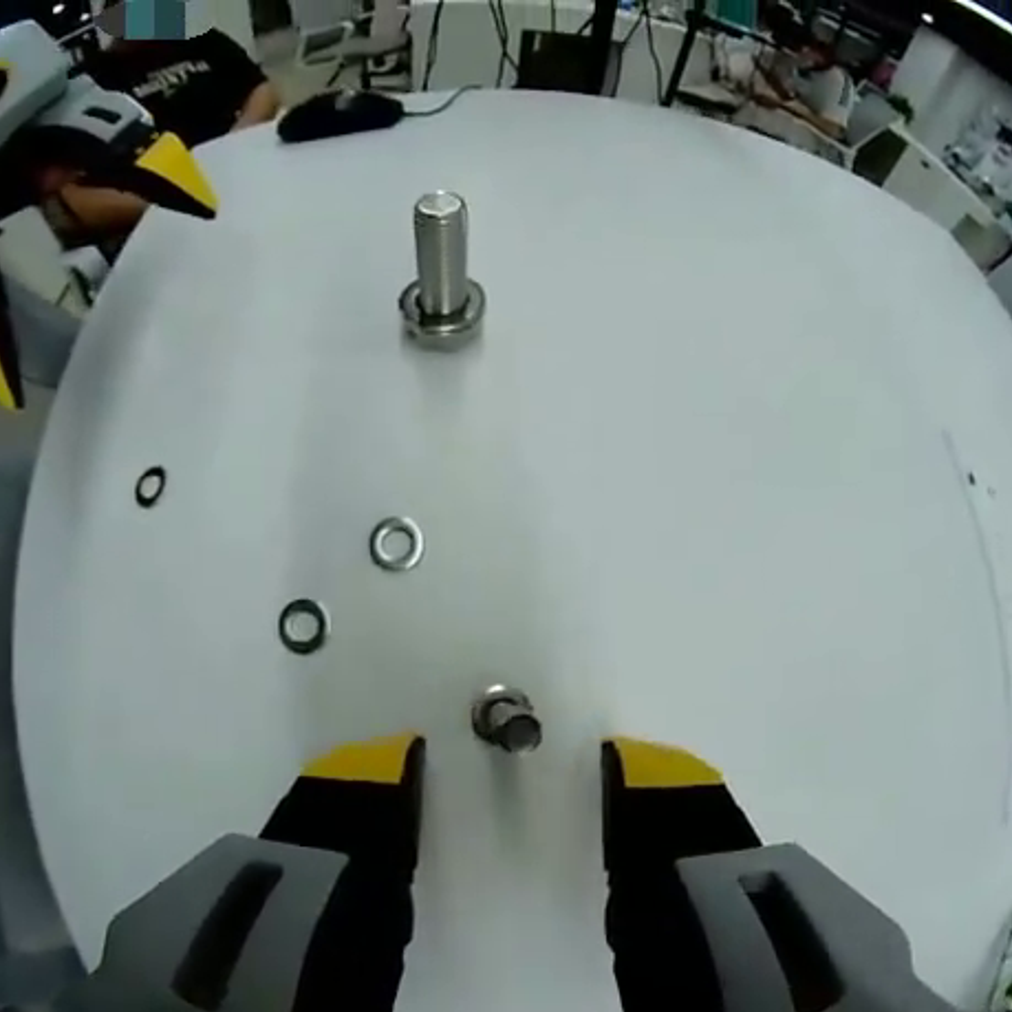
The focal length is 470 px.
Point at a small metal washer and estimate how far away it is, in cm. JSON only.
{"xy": [395, 528], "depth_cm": 16.2}
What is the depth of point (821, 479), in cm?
18.0
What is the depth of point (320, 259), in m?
0.206
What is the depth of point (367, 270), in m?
0.203
